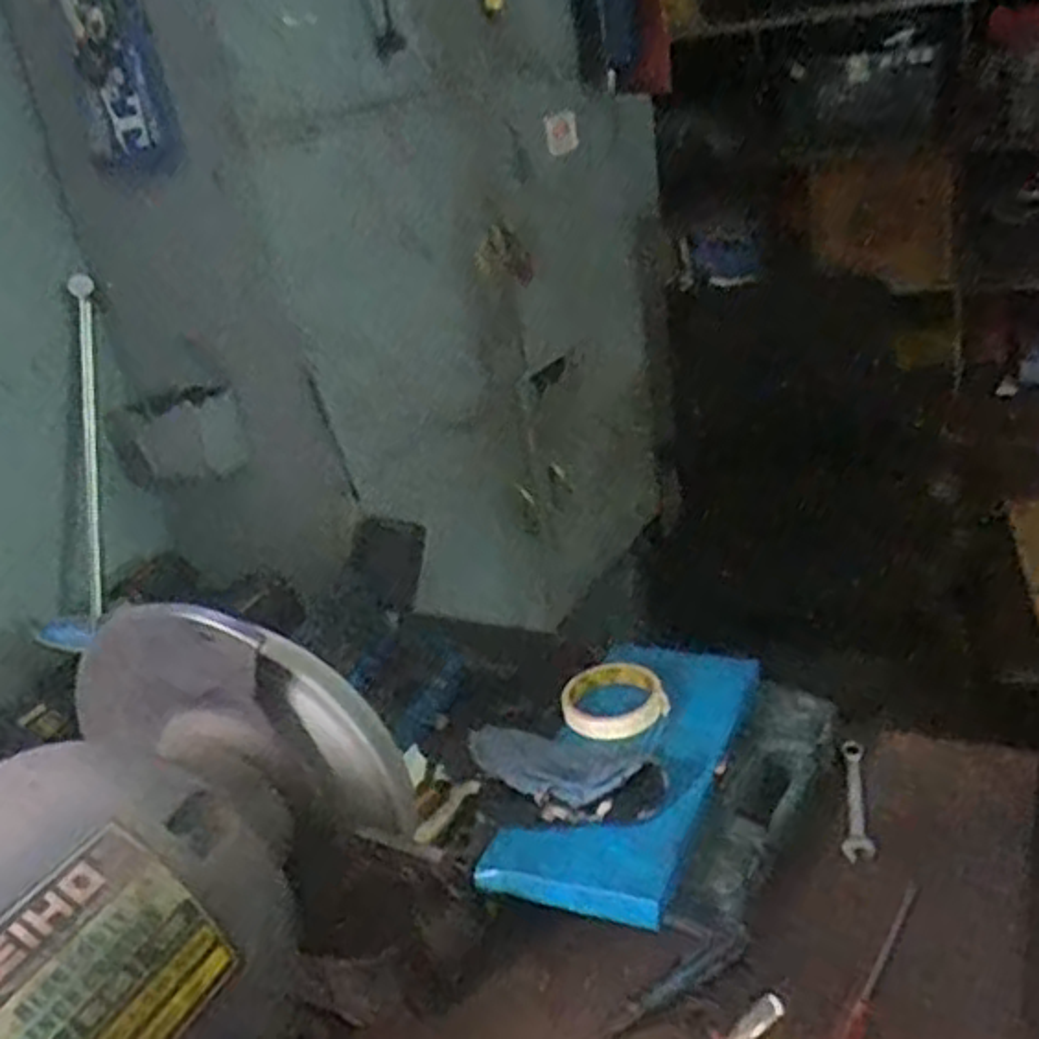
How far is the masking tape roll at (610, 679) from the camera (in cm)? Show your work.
Endpoints: (560, 703), (669, 703)
Actual size ≈ 10.2 cm
Size in pixels = 669 − 560 = 109 px
Focal length ≈ 1030 px
Distance = focal length × actual size ÷ size in pixels = 1030 × 10.2 ÷ 109 = 96.4 cm
